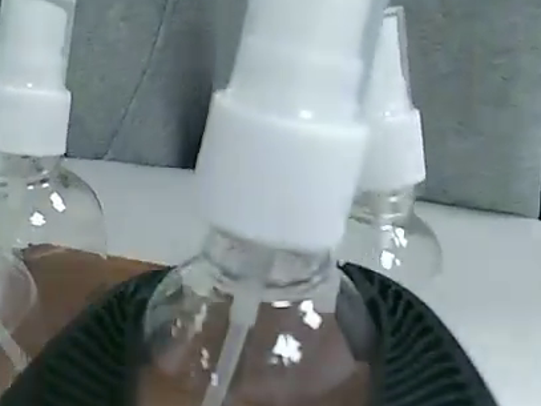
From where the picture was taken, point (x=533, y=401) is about 25.5 cm away.
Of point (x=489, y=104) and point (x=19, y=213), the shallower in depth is point (x=19, y=213).
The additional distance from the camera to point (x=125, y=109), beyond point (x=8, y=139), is 27.7 cm.
